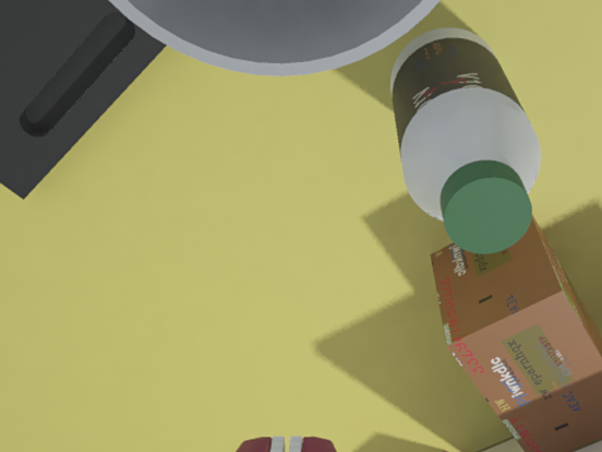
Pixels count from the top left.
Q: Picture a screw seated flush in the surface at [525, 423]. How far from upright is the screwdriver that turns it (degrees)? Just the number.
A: 0
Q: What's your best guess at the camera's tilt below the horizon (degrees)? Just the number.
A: 58
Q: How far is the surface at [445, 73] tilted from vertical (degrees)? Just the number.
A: 0
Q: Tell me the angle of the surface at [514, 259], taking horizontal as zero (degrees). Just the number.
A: 90
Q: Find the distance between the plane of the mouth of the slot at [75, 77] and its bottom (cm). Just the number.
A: 1
